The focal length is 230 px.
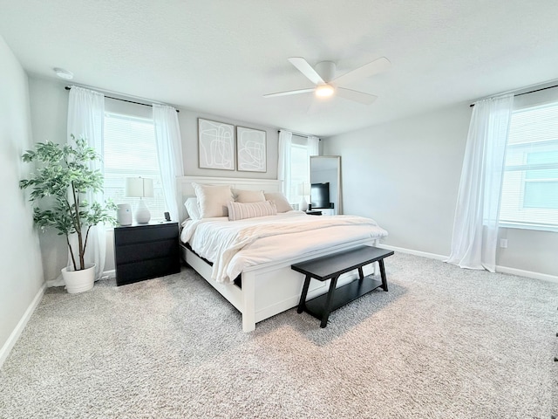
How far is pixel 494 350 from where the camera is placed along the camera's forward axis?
1.65 m

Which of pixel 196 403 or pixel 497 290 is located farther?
pixel 497 290

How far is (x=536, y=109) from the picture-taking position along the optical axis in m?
2.95

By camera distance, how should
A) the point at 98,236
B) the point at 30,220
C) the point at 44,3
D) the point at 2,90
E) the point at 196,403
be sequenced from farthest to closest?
the point at 98,236 > the point at 30,220 > the point at 2,90 > the point at 44,3 > the point at 196,403

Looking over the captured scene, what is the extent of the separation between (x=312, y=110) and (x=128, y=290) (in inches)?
141

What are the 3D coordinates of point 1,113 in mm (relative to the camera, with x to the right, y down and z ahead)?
(-2253, -774, 1835)

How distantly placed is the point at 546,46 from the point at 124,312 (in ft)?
15.2

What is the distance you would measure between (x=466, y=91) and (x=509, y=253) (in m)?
2.32

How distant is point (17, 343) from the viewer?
5.61 feet

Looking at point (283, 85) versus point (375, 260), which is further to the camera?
point (283, 85)

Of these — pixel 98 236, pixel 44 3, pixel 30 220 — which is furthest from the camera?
pixel 98 236

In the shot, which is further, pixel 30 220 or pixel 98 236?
pixel 98 236

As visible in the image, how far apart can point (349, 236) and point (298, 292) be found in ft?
2.74

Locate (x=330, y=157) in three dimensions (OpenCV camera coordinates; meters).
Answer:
(1.18, -1.20, 5.25)

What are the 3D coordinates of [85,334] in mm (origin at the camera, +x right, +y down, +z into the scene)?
(-1564, 1013, 1832)

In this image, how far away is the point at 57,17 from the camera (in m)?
1.70

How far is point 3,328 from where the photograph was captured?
1.60m

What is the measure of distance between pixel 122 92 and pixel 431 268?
4987mm

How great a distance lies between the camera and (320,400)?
1.25 meters

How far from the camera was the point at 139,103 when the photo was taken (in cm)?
322

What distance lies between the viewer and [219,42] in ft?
6.53

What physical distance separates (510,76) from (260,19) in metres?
2.96

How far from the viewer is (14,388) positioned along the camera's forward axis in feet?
4.32
